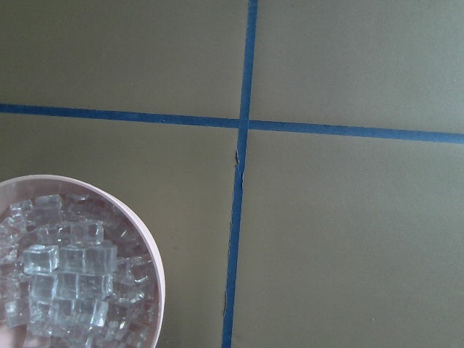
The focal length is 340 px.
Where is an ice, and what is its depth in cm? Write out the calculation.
Position in the image: (40, 257)
Edges: (24, 259), (58, 259)
Span in pixels = 58 − 24 = 34 px
Real span ≈ 3.1 cm
Depth = focal length × real span ÷ span in pixels = 340 × 3.1 ÷ 34 = 31.0 cm
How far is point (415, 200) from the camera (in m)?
0.356
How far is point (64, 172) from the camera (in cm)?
37.5
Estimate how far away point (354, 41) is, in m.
0.363
